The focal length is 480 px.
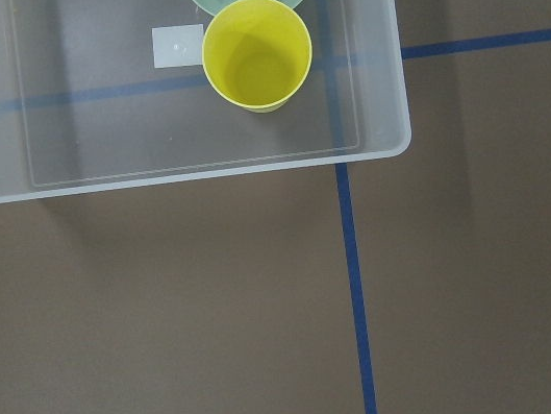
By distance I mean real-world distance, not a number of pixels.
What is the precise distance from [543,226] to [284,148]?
0.761ft

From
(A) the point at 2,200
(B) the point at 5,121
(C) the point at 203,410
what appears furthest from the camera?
(C) the point at 203,410

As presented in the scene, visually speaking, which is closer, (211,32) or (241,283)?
(211,32)

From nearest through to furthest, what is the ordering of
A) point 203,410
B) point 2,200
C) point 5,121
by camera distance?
point 2,200
point 5,121
point 203,410

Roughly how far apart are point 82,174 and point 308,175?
197mm

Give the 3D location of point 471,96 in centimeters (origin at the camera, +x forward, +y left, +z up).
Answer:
(41.9, -16.8, 9.5)

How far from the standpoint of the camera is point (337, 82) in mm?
420

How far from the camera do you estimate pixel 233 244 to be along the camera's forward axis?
421 mm

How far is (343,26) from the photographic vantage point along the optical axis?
1.371 ft

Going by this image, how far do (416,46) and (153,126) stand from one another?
0.237 metres

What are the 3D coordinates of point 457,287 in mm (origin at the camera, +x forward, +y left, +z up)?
(423, -157, -69)

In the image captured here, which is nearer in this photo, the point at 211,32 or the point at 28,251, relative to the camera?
the point at 211,32

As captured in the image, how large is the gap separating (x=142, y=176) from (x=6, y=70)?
146 millimetres

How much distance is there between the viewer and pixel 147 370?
423mm

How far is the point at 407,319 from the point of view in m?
0.423

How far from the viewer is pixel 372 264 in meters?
0.422

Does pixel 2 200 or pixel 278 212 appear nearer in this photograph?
pixel 2 200

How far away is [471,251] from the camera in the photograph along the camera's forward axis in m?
0.422

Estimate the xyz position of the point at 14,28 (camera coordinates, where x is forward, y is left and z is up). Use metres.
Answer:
(0.416, 0.229, 0.156)

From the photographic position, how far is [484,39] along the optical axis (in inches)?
16.46

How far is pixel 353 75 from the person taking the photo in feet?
1.374

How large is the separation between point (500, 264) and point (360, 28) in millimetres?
233

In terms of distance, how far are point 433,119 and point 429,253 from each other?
11.6 centimetres
